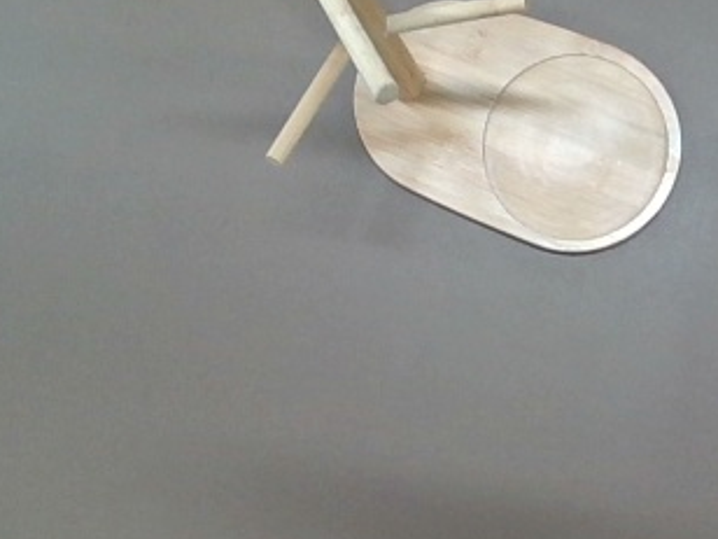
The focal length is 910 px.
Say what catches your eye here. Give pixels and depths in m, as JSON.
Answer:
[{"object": "rack", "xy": [460, 87], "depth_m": 0.601}]

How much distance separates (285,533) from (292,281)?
172mm

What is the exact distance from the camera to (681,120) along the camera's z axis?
573 millimetres

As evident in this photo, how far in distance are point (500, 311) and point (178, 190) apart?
0.234m

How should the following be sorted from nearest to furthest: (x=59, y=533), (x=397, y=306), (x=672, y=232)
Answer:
(x=672, y=232) < (x=397, y=306) < (x=59, y=533)

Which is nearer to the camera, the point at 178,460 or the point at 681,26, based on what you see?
the point at 681,26

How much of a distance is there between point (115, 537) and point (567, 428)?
12.73 inches

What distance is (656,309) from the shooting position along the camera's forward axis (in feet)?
1.871

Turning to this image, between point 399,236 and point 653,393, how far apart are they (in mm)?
198

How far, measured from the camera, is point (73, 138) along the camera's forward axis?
0.669 m

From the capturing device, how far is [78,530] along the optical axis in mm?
655

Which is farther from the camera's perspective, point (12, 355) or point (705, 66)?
point (12, 355)

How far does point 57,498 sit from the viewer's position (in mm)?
660

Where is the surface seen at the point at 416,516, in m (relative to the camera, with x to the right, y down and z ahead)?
(0.038, 0.167, 0.600)

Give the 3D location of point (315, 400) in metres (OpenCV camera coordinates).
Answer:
(-0.028, 0.089, 0.620)

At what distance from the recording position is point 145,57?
660 mm

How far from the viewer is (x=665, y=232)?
0.572m

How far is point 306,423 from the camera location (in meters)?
0.621
